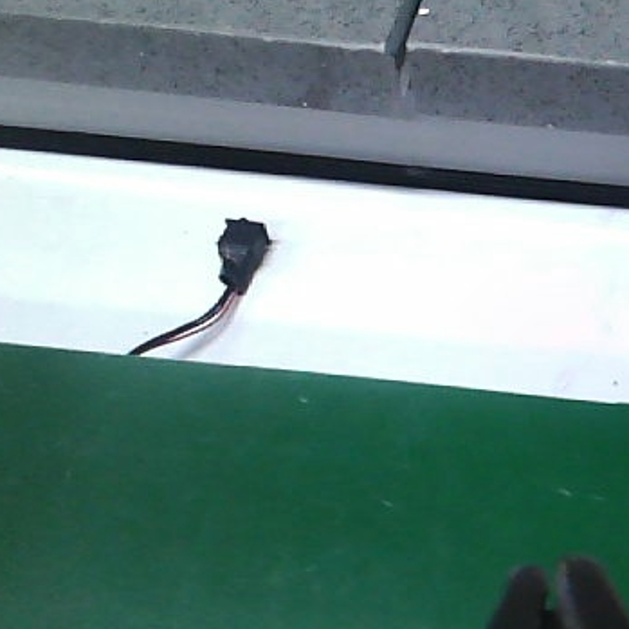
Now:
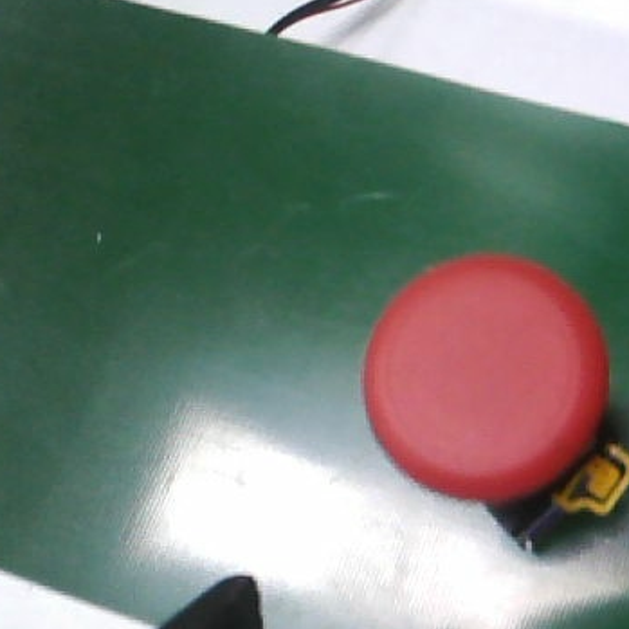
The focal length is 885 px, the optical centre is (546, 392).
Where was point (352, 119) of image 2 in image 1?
[188, 399]
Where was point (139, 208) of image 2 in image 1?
[28, 476]
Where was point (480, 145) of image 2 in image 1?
[279, 403]
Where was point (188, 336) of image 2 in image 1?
[66, 558]
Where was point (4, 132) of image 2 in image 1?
out of view
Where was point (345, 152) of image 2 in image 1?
[183, 419]
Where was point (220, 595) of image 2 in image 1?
on the gripper
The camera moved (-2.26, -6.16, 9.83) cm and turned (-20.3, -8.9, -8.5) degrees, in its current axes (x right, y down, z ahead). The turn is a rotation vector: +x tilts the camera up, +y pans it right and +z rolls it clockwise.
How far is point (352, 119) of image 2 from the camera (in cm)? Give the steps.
In image 1: (188, 399)
Lens distortion: small
With the camera's turn undone = (188, 399) rotated by (20.3, 8.9, 8.5) degrees = (348, 35)
Disparity in y = 35 - 119 = -84 px
Pixels from centre = 35 - 392 = -357 px
Depth = (focal length · move down - pixels from centre · move ahead) / disparity = (885 · (-6.16) - (-357) · 9.83) / (-84) = (-5451.6 - (-3509.31)) / (-84) = -1942.29 / (-84) = 23.1 cm
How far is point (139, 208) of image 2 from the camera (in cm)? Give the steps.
In image 1: (28, 476)
Lens distortion: too large to triangulate
Depth by eye ≈ 22.8 cm
